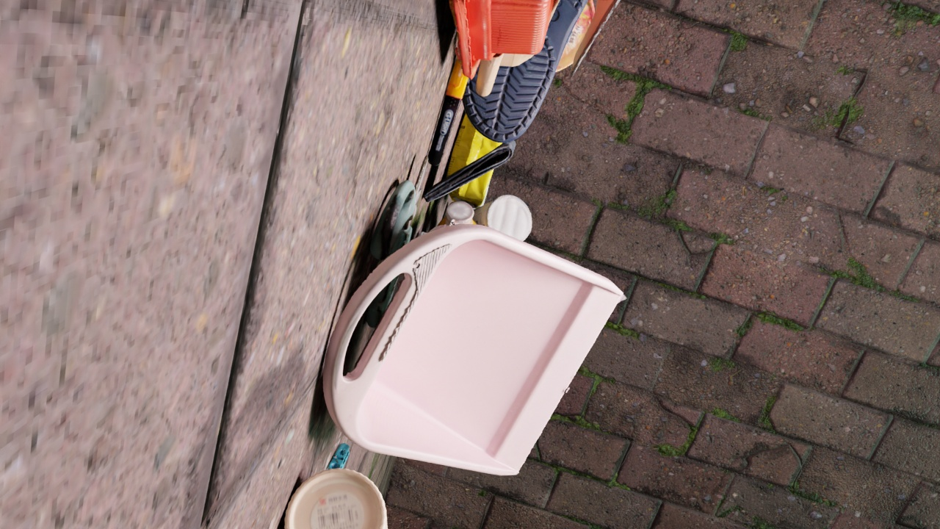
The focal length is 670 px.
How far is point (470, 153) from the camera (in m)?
1.044
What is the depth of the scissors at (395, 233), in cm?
59.6
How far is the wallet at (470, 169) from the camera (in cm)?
82.3
